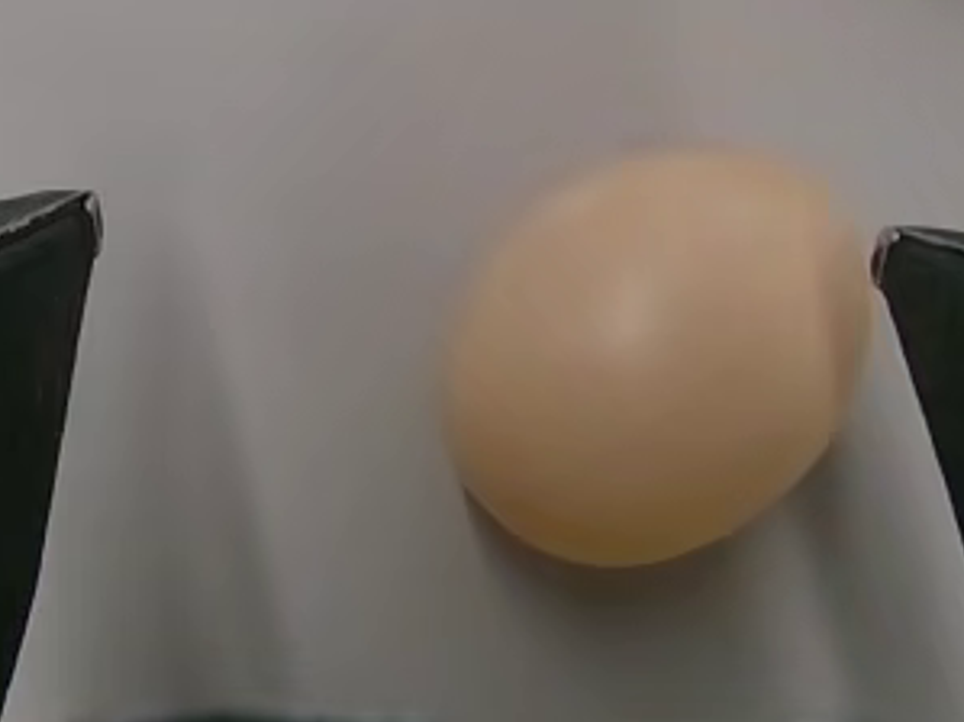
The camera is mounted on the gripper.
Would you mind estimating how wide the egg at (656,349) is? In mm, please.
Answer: 37 millimetres
